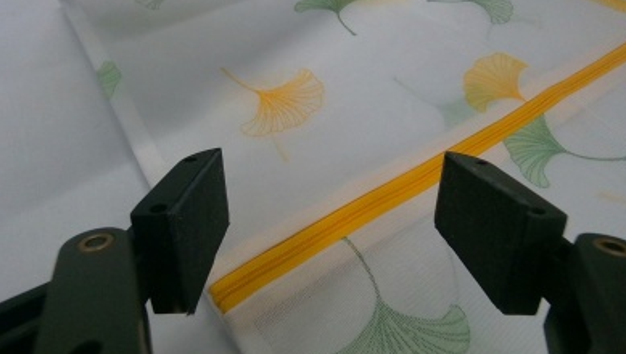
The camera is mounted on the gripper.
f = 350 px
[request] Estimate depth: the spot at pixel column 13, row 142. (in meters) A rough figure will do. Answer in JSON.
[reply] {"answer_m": 0.17}
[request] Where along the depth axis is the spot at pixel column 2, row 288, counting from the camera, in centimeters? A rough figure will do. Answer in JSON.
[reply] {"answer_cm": 13}
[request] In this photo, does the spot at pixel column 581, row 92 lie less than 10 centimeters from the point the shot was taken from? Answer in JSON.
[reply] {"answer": false}
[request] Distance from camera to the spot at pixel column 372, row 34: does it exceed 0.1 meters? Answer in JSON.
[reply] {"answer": true}
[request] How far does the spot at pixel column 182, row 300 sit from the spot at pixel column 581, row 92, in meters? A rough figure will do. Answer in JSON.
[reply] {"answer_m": 0.24}
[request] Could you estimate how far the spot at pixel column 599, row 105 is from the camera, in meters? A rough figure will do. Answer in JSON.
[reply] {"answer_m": 0.20}
